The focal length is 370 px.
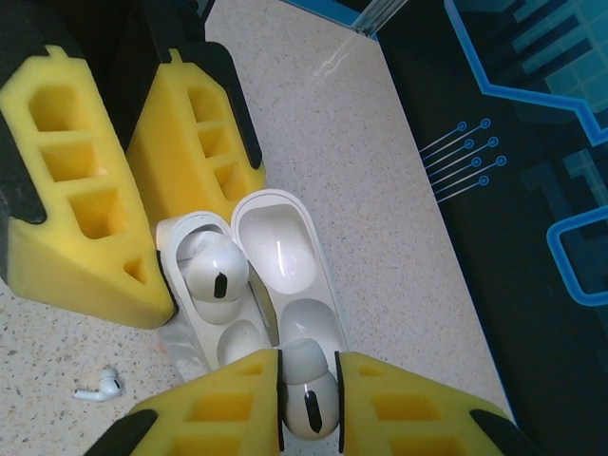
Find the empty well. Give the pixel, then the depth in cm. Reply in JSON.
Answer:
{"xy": [238, 343], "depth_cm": 9.5}

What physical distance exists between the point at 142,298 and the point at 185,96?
5.5 centimetres

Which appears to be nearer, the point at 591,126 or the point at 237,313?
the point at 237,313

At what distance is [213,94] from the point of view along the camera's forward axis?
0.354 ft

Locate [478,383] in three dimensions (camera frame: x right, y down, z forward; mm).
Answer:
(275, 241, 586)

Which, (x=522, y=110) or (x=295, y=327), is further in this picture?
(x=522, y=110)

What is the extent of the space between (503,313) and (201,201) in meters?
0.674

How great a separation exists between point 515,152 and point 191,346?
2.187 ft

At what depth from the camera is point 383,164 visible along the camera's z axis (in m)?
0.640

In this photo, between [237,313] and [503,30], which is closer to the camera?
[237,313]

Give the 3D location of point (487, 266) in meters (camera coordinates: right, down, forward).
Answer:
(0.326, 0.062, 0.661)

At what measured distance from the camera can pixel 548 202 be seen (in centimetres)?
58.4

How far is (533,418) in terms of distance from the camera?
0.612 meters

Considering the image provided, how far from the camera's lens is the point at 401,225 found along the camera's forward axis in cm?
61.1

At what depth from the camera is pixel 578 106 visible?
548 mm

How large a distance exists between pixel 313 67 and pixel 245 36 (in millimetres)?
127

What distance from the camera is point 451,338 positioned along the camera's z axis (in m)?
0.585

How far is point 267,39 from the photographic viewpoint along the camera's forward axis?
1.891ft
